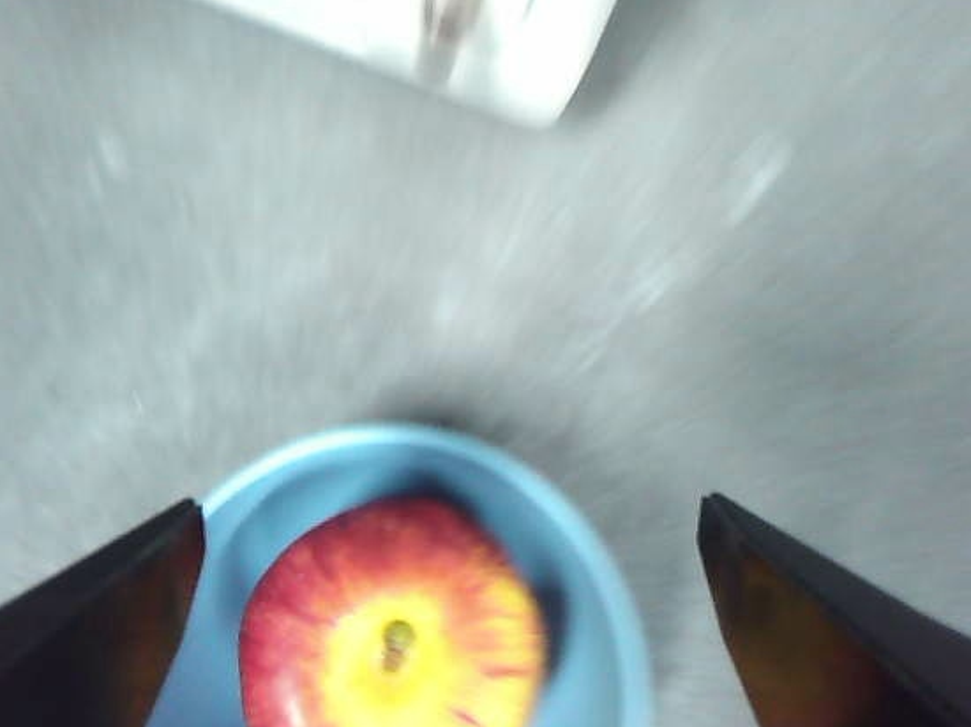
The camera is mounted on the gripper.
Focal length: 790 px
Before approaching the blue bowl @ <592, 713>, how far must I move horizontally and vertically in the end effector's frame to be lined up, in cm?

Right 3.3 centimetres; down 8.3 centimetres

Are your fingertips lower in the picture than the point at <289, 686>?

No

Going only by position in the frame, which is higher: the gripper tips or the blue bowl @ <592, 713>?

The gripper tips

